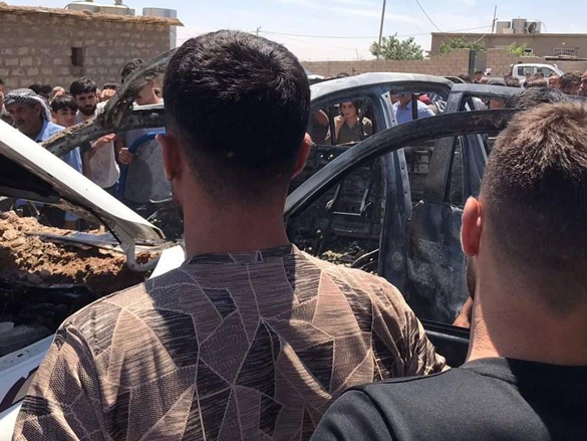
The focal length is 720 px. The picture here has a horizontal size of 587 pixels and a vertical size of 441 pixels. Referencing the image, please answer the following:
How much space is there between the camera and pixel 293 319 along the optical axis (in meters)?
1.31

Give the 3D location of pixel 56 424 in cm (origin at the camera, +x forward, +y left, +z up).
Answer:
(115, 38, -33)

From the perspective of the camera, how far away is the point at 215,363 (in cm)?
123

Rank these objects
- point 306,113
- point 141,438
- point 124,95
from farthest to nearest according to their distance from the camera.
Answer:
point 124,95 → point 306,113 → point 141,438

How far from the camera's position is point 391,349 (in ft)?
4.72

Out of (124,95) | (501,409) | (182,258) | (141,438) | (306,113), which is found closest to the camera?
(501,409)

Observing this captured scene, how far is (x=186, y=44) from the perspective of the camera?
1.37 meters

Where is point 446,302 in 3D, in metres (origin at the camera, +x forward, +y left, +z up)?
(3.50, -0.74, -0.40)

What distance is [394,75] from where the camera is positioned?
18.2ft

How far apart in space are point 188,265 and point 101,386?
0.27m

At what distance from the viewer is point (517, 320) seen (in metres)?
1.09

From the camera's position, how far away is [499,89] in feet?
16.4

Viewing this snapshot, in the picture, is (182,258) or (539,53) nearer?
(182,258)

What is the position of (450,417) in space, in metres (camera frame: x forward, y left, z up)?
(0.96, -0.21, -0.26)

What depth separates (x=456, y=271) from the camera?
11.4 ft

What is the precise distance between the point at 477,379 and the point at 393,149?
251 cm

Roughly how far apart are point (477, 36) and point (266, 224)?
61.5 meters

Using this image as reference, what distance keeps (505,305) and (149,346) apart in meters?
0.58

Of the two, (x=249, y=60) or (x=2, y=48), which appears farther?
(x=2, y=48)

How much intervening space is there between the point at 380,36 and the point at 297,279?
170 ft

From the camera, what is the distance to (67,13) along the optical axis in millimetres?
15864

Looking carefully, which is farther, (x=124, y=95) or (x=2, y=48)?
(x=2, y=48)

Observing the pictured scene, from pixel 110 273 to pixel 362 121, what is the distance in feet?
15.1
